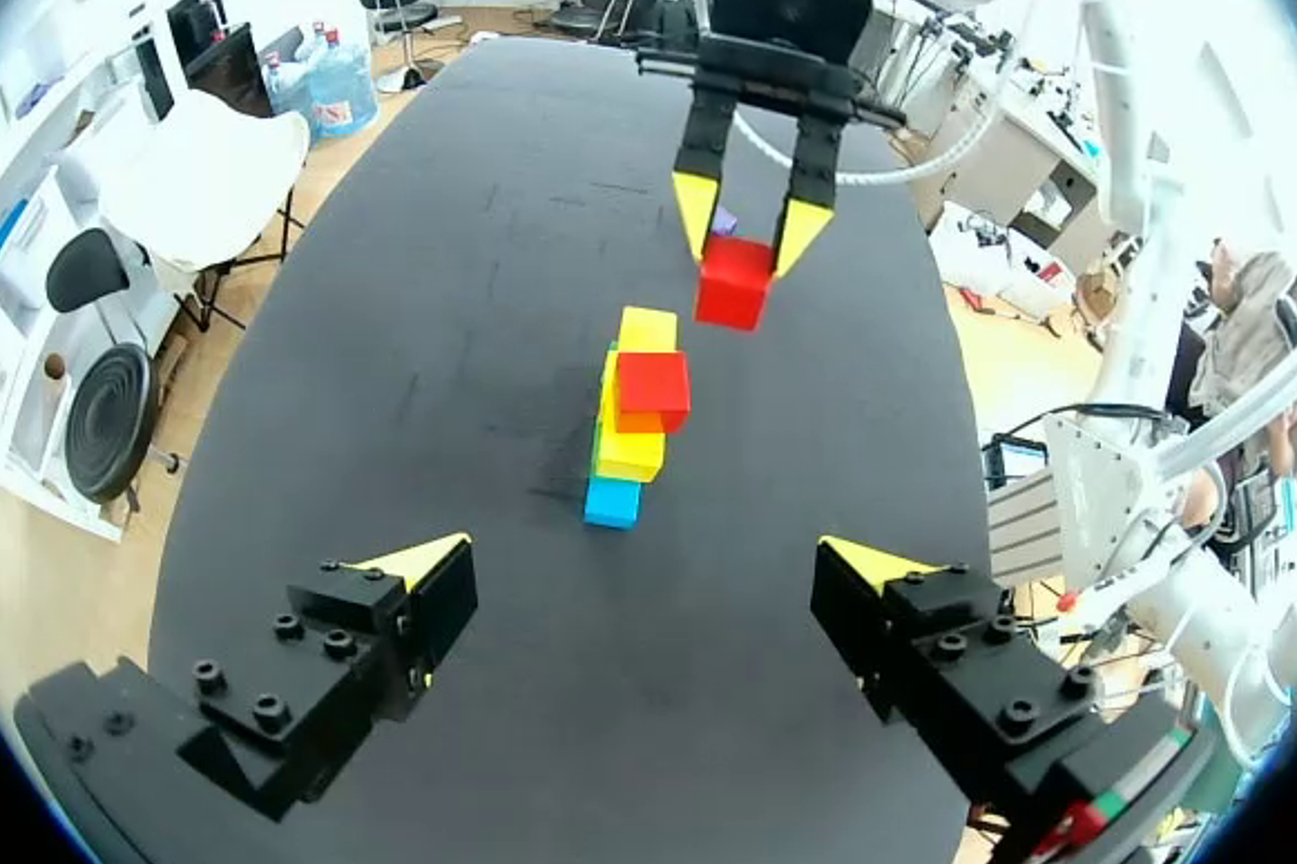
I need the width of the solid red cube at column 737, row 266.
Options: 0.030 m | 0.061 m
0.030 m
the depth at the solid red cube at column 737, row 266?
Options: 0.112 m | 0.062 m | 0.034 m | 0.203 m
0.203 m
